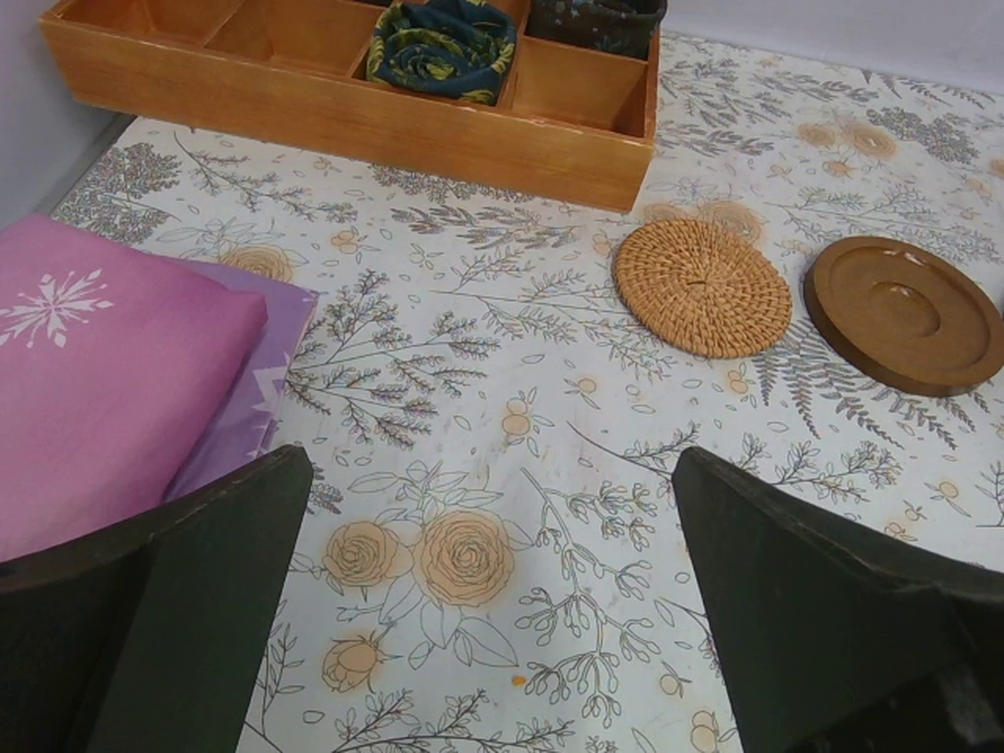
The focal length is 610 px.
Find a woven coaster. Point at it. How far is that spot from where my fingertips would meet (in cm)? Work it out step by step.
Where the fingertips would meet: pixel (490, 461), depth ~ 14.9 cm
Woven coaster: pixel (698, 286), depth ~ 33.2 cm
Ahead = object depth - fingertip depth = 33.2 - 14.9 = 18.3 cm
Right of the fingertips ~ 10.9 cm
Down from the fingertips ~ -7.2 cm
Total distance = sqrt(ahead**2 + right**2 + down**2) = sqrt(18.3**2 + 10.9**2 + (-7.2)**2) = 22.5 cm
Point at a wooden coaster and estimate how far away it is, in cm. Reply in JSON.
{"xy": [894, 306], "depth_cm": 34.4}
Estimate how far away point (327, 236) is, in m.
0.330
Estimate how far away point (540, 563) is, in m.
0.243
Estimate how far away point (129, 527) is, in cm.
9.4
